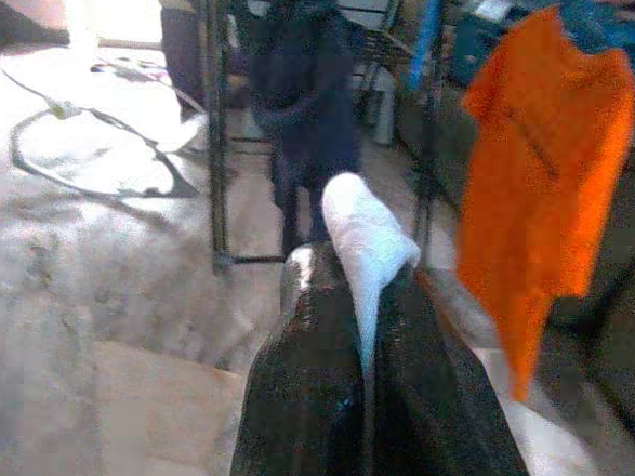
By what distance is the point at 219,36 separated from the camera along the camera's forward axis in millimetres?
890

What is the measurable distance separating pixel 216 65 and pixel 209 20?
3.34 inches

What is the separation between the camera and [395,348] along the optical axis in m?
0.062

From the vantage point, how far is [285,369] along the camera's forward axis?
0.060 metres

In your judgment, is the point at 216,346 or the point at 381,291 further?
the point at 216,346

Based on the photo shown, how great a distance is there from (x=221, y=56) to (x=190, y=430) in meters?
0.741

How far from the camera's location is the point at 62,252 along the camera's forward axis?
1140 millimetres

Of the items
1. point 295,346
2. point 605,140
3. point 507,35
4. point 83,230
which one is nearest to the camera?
point 295,346

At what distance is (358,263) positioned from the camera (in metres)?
0.072

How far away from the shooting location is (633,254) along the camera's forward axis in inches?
33.19

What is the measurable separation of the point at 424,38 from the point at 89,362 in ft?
2.968

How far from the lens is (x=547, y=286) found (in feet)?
1.977

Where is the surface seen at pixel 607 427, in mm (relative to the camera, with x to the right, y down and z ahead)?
(591, 387, 879)

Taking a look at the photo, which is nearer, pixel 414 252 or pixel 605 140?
pixel 414 252

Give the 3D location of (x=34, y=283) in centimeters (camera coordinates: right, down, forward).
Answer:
(-66.8, 10.9, 103.9)

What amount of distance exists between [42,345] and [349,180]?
103.1 centimetres

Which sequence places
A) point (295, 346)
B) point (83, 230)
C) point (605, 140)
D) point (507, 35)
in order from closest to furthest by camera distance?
1. point (295, 346)
2. point (605, 140)
3. point (507, 35)
4. point (83, 230)

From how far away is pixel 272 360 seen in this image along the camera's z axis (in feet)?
0.206

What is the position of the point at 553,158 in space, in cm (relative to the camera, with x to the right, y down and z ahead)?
(32.8, -11.0, 60.8)

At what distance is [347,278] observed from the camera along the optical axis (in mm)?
73

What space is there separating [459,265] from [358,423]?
968 millimetres

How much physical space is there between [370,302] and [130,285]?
3.676 ft

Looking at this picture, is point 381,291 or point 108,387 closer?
point 381,291
